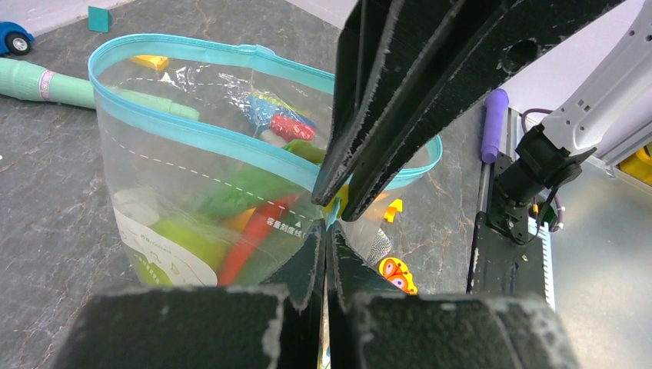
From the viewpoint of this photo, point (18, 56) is 44 cm away.
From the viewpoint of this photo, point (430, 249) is 46 cm away.
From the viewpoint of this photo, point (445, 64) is 9 cm away.
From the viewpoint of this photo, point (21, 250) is 31 cm away.
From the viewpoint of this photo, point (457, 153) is 62 cm away.
